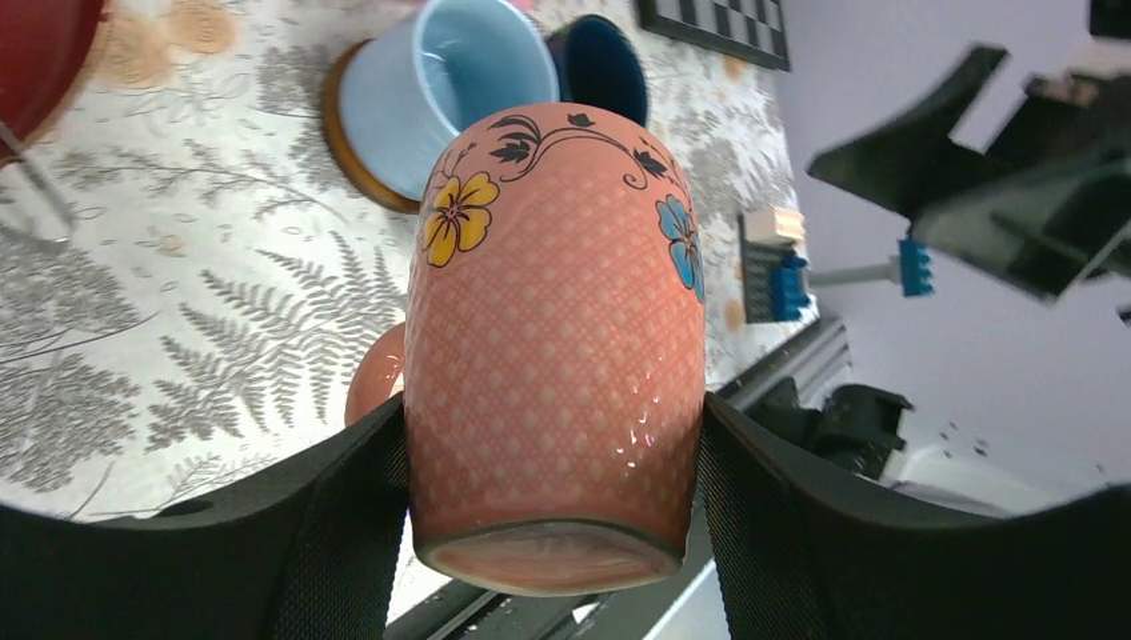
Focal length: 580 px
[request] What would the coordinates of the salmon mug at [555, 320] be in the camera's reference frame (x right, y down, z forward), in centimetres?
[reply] (-0.2, -0.1, 10.9)
